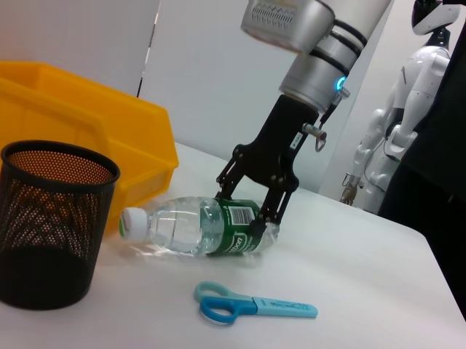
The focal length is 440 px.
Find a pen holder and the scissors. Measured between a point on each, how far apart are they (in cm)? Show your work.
Pen holder: pixel (51, 219), depth ≈ 30.6 cm
Scissors: pixel (251, 306), depth ≈ 39.9 cm
Offset across the image ≈ 16.7 cm
Depth offset = 39.9 − 30.6 = 9.3 cm
Distance = √(offset across the image² + depth offset²) = √(16.7² + 9.3²) = 19.1 cm
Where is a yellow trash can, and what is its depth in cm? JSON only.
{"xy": [88, 117], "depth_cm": 41.3}
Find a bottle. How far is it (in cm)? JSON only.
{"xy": [183, 226], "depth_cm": 43.5}
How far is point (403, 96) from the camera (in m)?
2.030
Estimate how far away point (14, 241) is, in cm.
31.1
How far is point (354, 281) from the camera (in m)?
0.532
